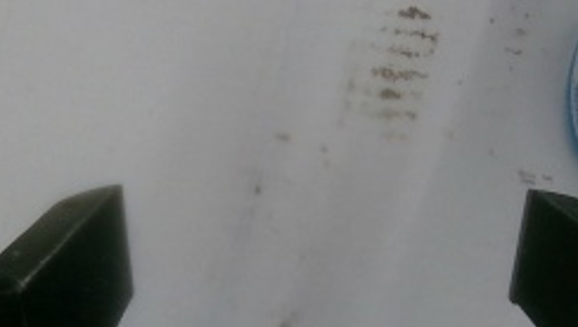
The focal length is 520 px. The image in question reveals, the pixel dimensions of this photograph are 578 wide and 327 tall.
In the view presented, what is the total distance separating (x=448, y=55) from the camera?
27.5 centimetres

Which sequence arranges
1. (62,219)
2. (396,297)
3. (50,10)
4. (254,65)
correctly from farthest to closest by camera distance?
(50,10)
(254,65)
(396,297)
(62,219)

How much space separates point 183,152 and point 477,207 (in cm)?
15.9

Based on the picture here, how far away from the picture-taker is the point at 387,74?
0.278 meters

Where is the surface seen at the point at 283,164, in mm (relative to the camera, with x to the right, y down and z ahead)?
(-4, 1, 279)

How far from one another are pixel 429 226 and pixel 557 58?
106 millimetres

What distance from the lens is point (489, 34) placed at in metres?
0.274

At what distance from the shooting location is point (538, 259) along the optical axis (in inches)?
3.82

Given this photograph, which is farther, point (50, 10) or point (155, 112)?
point (50, 10)

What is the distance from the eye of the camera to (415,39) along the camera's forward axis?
11.00 inches

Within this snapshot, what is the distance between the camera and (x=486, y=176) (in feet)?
0.861

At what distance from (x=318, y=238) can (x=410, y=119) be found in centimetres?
7.8

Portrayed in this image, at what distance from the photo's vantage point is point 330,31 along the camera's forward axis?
0.287 m

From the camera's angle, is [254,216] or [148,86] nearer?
[254,216]

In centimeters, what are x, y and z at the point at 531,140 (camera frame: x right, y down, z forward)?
(12.1, -1.1, 26.2)

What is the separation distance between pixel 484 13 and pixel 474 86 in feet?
0.129

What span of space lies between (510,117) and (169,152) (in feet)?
0.596

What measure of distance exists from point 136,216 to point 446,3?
0.669 feet

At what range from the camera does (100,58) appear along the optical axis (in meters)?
0.306

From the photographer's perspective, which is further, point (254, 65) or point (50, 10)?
point (50, 10)

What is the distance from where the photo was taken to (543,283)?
0.313 ft

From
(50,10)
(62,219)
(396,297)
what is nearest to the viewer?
(62,219)

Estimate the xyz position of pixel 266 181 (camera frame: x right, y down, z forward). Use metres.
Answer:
(-0.012, 0.010, 0.278)
